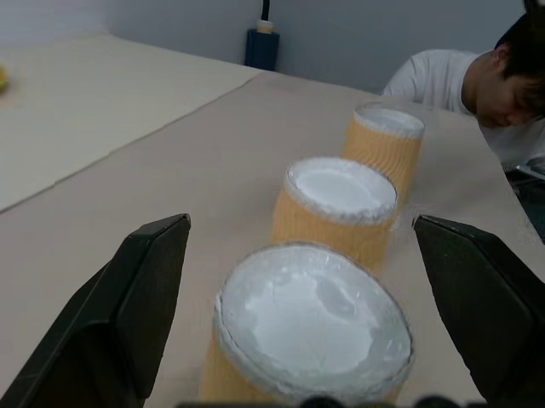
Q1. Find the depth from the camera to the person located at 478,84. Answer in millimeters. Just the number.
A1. 847

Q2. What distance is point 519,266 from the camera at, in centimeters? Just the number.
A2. 6.8

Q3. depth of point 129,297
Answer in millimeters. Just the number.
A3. 63

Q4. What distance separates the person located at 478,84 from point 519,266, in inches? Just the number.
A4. 38.0

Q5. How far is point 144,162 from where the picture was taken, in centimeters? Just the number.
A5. 30.8

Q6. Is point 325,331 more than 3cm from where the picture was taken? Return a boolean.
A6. true

